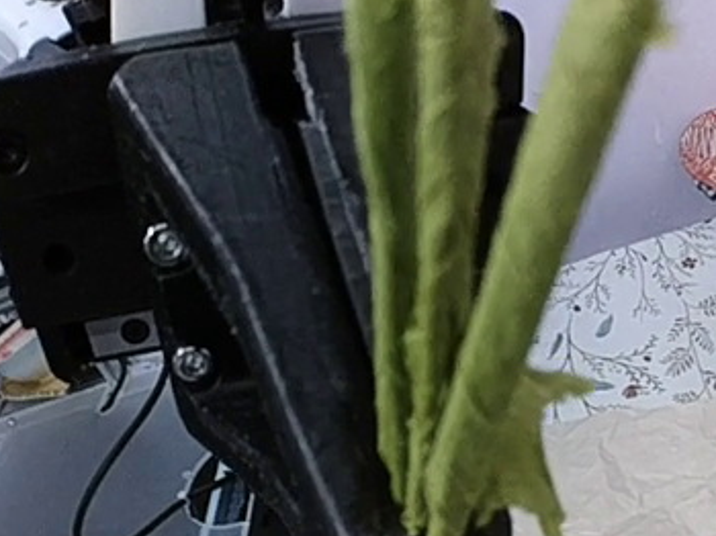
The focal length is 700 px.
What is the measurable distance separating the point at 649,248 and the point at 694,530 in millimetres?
283

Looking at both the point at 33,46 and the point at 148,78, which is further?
the point at 33,46

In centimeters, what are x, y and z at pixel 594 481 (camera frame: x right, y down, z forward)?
(13.9, 12.6, 38.2)

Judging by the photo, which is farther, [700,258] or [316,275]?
[700,258]

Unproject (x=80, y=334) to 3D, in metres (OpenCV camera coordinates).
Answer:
(-0.055, 0.013, 0.131)

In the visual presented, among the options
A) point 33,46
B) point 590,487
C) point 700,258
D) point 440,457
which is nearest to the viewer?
point 440,457

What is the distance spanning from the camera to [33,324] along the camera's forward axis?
0.121m

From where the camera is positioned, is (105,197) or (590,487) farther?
(590,487)

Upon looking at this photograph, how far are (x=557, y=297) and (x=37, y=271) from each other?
48.5cm

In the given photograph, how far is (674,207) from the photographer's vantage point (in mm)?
614

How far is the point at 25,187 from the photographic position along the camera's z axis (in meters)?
0.104

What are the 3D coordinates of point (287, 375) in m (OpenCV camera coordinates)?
(-0.006, 0.010, 0.063)

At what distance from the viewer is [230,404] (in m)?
0.106

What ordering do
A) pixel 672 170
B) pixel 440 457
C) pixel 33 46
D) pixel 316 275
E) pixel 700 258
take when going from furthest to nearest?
pixel 672 170 → pixel 700 258 → pixel 33 46 → pixel 316 275 → pixel 440 457

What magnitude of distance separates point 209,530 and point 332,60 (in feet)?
1.501

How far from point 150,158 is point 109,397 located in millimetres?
684

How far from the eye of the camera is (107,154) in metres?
0.105

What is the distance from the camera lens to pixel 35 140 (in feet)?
0.330

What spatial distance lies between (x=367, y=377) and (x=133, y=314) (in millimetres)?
83

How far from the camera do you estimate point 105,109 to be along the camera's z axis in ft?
0.332

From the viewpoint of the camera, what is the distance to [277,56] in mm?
103

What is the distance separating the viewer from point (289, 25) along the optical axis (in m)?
0.104
